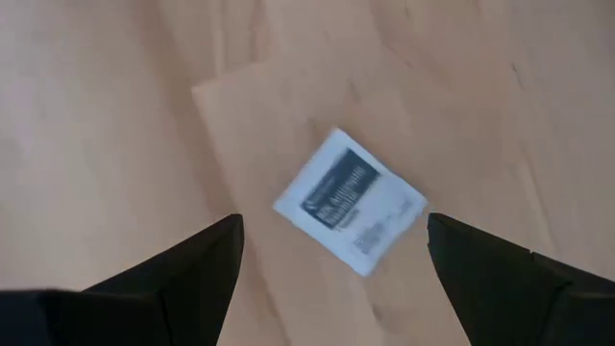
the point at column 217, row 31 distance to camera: 6 in.
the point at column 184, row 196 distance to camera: 6 in.
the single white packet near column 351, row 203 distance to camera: 6 in.
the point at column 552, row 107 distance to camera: 6 in.
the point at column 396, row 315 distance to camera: 6 in.
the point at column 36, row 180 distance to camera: 6 in.
